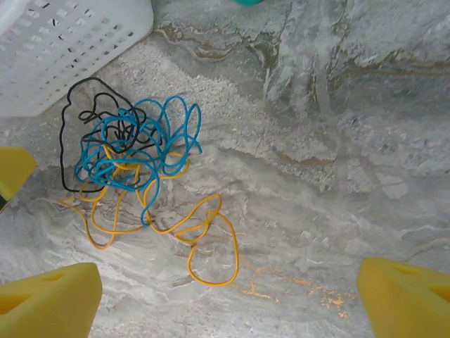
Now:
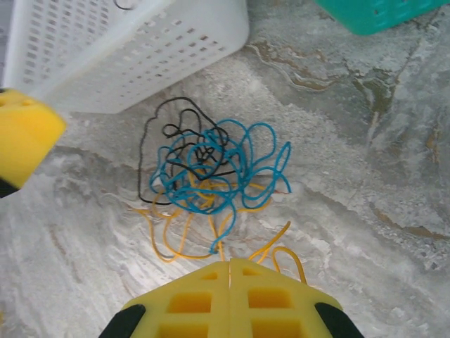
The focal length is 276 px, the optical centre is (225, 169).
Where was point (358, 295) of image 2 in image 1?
[273, 230]
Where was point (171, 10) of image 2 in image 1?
out of view
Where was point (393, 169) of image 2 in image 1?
[286, 114]
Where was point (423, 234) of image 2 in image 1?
[315, 163]
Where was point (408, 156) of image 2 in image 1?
[296, 101]
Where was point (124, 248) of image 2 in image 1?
[61, 249]
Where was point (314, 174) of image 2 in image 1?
[225, 133]
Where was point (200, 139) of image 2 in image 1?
[122, 123]
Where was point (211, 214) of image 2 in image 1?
[138, 189]
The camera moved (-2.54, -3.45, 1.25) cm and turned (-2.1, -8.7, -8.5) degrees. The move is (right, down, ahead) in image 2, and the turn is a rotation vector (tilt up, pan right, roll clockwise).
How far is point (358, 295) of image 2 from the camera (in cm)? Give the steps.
In image 1: (273, 230)
Lens distortion: small
With the camera's turn undone = (273, 230) rotated by (2.1, 8.7, 8.5) degrees = (308, 231)
Parallax in y = 231 - 295 = -64 px
Pixels from centre = 231 - 169 = 62 px
Depth = (focal length * move down - pixels from centre * move ahead) / parallax = (276 * (-3.45) - 62 * 1.25) / (-64) = (-952.2 - 77.5) / (-64) = -1029.7 / (-64) = 16.1 cm
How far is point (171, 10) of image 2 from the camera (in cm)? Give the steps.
In image 1: out of view, so can't triangulate
Estimated depth ≈ 16.3 cm
